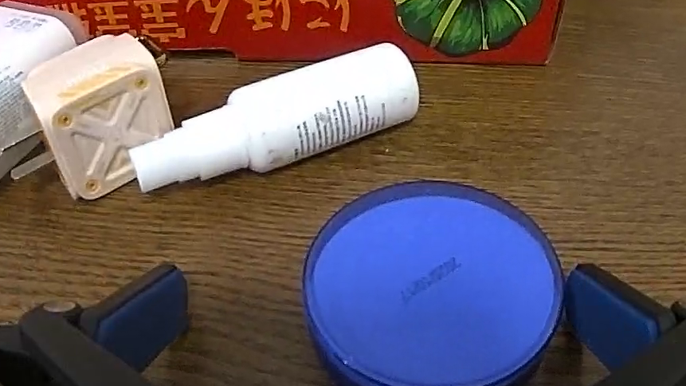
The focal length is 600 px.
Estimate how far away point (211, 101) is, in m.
0.227
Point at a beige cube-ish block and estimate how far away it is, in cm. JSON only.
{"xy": [99, 118], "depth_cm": 17.4}
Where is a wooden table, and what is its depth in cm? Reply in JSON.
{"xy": [660, 87], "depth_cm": 23.9}
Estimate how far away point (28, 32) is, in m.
0.194
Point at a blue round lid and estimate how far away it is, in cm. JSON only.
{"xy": [432, 300], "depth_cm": 14.3}
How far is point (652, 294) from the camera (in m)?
0.158
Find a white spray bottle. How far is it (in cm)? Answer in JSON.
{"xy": [292, 118], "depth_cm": 18.4}
